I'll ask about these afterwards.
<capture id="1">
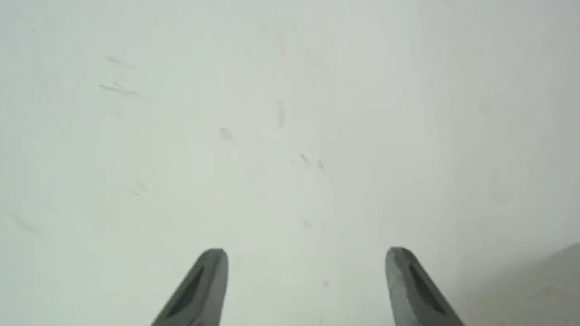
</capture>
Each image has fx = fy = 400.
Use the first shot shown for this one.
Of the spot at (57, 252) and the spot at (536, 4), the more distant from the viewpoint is the spot at (536, 4).
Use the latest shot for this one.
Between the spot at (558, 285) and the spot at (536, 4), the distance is 39.4 cm.
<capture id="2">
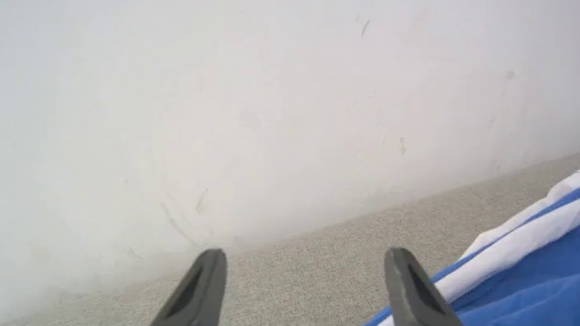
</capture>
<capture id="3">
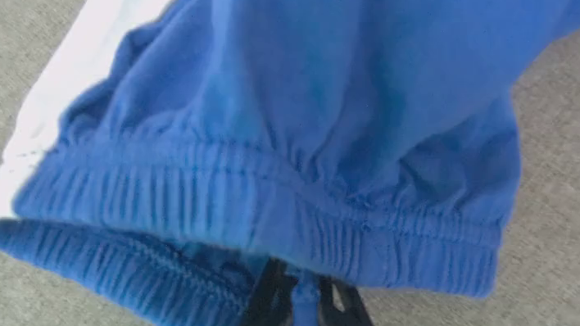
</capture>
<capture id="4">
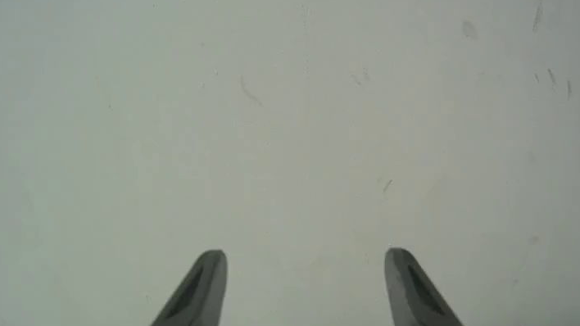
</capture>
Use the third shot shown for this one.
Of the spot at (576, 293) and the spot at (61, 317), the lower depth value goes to the spot at (576, 293).
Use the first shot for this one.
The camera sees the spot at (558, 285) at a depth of 41.3 cm.
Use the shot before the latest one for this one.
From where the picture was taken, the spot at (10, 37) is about 18.8 cm away.
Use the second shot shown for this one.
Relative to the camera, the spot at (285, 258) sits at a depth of 31.8 cm.
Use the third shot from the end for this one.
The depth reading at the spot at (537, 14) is 39.9 cm.
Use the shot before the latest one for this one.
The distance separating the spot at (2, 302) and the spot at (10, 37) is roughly 11.4 cm.
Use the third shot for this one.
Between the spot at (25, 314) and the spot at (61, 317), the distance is 1.6 cm.
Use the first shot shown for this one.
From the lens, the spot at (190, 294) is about 8.8 cm away.
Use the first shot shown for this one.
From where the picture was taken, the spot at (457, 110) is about 53.6 cm away.
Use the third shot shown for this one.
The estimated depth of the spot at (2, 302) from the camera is 15.6 cm.
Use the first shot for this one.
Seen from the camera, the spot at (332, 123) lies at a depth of 46.6 cm.
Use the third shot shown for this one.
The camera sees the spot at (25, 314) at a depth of 15.3 cm.
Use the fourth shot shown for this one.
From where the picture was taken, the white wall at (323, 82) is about 36.7 cm away.
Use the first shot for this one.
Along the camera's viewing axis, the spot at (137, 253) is 40.7 cm out.
